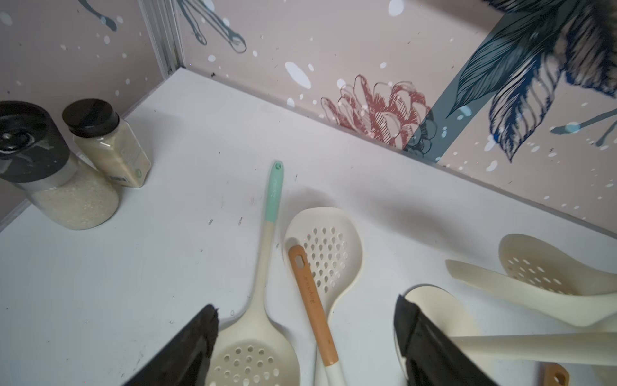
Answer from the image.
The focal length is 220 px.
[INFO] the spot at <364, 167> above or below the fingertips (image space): above
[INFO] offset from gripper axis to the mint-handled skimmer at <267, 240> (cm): 5.6 left; 11.3 down
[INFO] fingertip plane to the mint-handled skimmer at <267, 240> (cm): 18.2
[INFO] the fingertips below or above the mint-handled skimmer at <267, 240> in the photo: below
